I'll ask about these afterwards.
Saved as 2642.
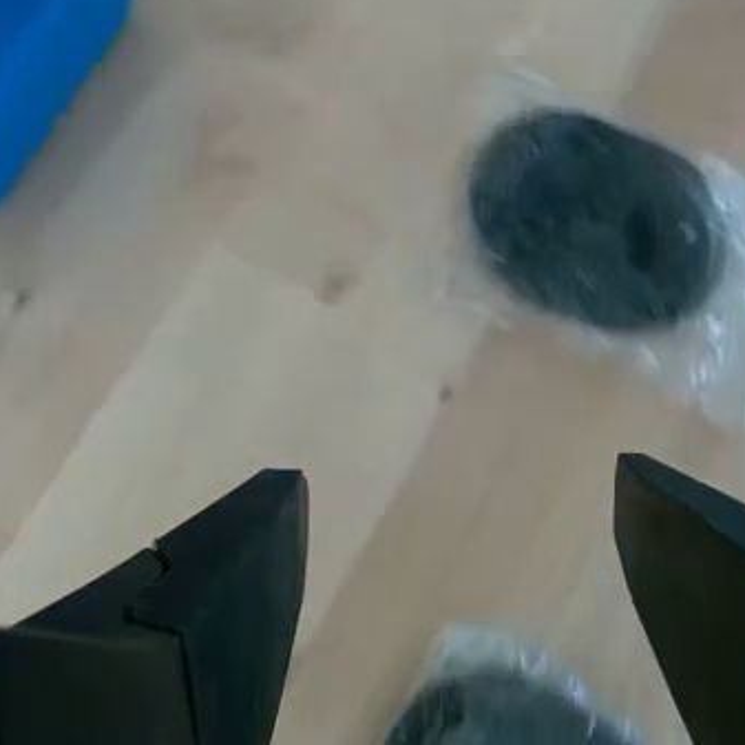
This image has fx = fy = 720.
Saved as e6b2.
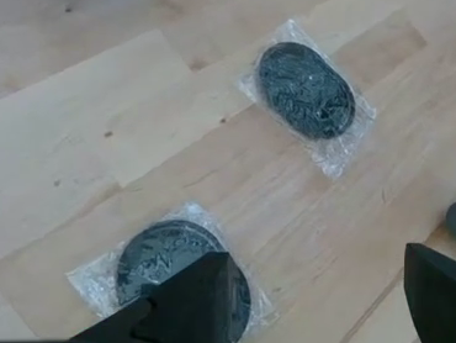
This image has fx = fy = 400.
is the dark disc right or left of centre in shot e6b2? right
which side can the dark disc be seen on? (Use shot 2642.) right
